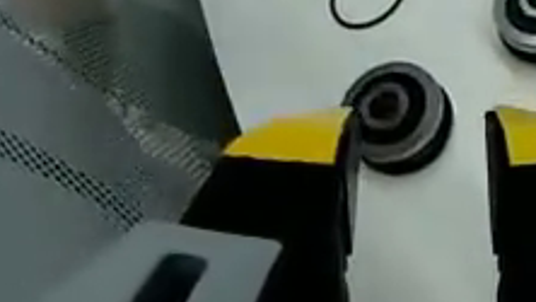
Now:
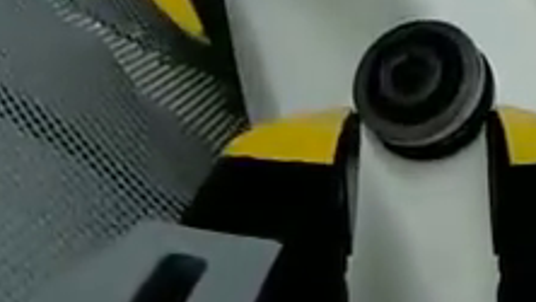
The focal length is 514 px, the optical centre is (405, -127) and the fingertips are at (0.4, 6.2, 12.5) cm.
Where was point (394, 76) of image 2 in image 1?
[371, 108]
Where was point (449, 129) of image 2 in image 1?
[417, 147]
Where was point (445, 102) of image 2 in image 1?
[413, 126]
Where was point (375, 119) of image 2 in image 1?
[359, 139]
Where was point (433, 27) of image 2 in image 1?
[399, 68]
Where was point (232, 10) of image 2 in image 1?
[224, 65]
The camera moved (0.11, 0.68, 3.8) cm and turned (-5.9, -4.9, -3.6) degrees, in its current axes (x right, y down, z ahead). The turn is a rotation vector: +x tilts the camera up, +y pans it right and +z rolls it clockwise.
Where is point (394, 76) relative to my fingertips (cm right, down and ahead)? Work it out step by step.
Match in image 1: (371, 108)
Lens distortion: too large to triangulate
Depth by eye ≈ 14.5 cm
Right of the camera ≈ -0.3 cm
Down from the camera ≈ 6.0 cm
From the fingertips = (right, down, depth) − fingertips = (-0.3, 6.0, 14.5) − (0.4, 6.2, 12.5) = (-0.7, -0.2, 2.0) cm
Would the fingertips close on that exact spot? no
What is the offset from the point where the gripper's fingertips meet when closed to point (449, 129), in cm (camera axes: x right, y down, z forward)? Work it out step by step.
Match in image 1: (417, 147)
Lens distortion: too large to triangulate
Depth by eye ≈ 12.9 cm
Right of the camera ≈ 1.2 cm
Down from the camera ≈ 7.1 cm
From the fingertips = (right, down, depth) − fingertips = (1.2, 7.1, 12.9) − (0.4, 6.2, 12.5) = (0.8, 0.9, 0.4) cm
Would the fingertips close on that exact spot? yes
